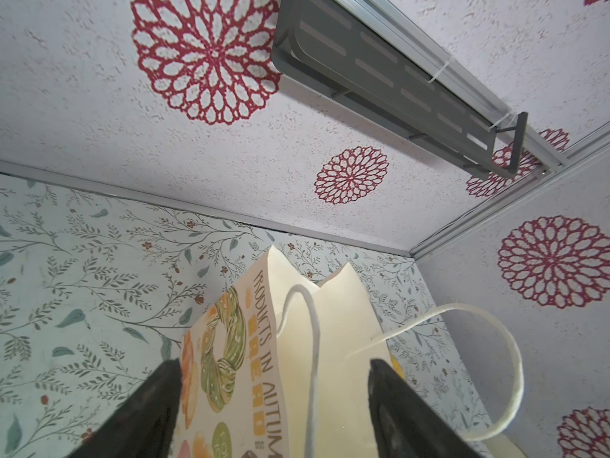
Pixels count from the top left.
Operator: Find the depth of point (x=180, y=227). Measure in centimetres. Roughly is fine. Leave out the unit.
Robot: 47
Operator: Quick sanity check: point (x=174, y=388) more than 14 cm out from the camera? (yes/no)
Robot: no
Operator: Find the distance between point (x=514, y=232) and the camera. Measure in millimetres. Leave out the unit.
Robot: 776
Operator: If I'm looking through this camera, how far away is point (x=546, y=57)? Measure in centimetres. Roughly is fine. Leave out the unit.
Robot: 48
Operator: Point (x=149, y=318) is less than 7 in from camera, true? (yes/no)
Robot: no
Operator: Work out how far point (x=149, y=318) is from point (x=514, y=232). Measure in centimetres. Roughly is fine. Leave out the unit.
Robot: 91
